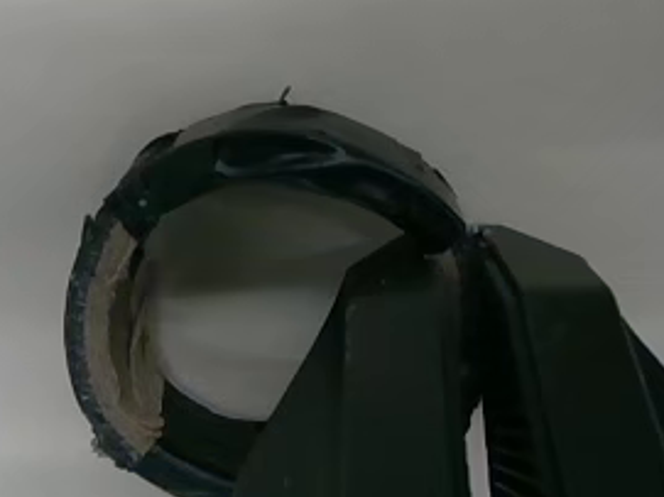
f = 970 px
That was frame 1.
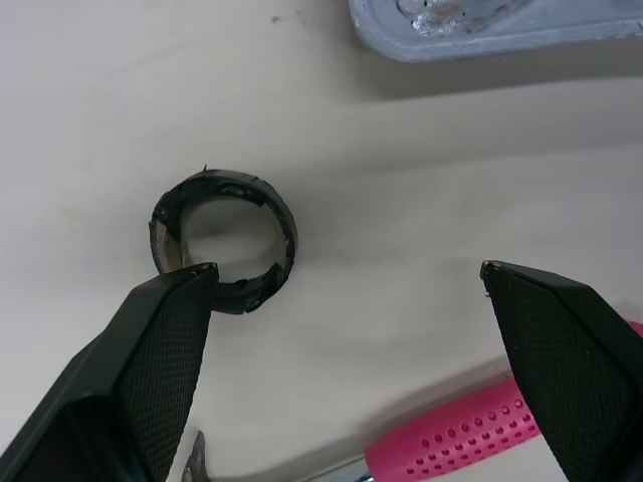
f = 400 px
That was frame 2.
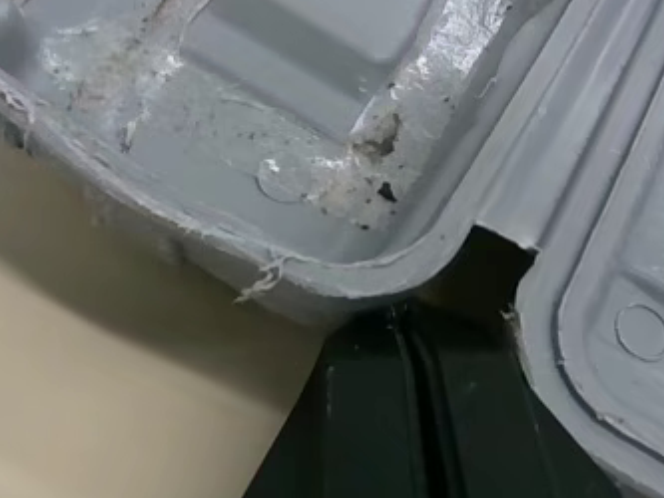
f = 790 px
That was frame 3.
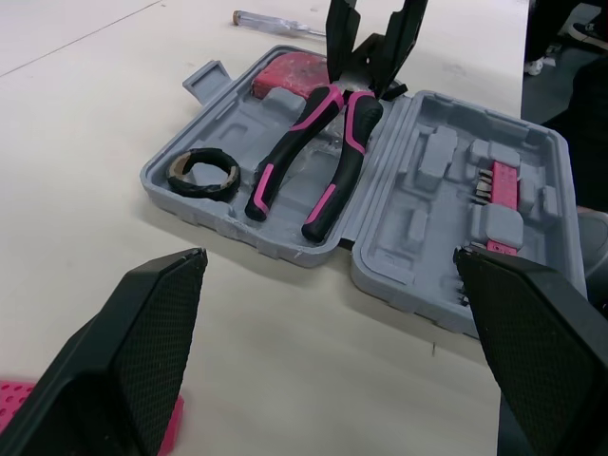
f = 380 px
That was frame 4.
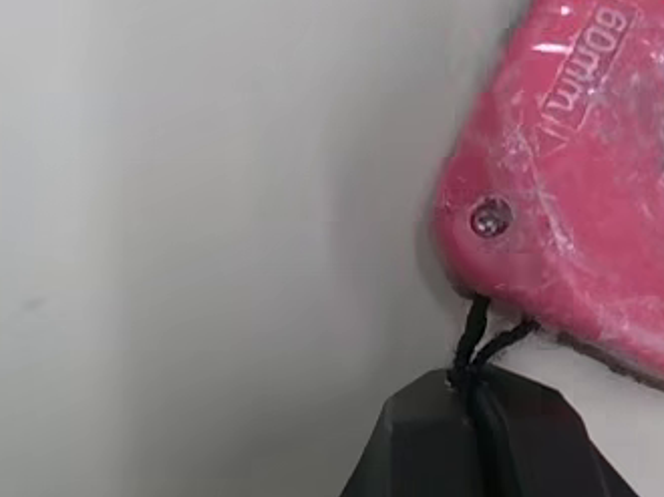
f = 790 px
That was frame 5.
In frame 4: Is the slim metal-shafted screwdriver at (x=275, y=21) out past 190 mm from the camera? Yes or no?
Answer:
yes
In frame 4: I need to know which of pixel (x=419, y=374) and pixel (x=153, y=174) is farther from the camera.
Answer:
pixel (x=153, y=174)
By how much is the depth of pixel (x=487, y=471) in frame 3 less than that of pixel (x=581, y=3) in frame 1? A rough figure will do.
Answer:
31 mm
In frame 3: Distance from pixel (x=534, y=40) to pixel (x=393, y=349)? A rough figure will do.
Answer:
about 51 mm
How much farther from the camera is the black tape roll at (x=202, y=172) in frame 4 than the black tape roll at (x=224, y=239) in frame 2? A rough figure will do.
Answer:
114 mm
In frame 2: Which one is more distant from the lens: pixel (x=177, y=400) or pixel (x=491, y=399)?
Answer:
pixel (x=491, y=399)
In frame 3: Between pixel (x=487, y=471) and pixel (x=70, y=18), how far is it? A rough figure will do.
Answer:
about 83 mm
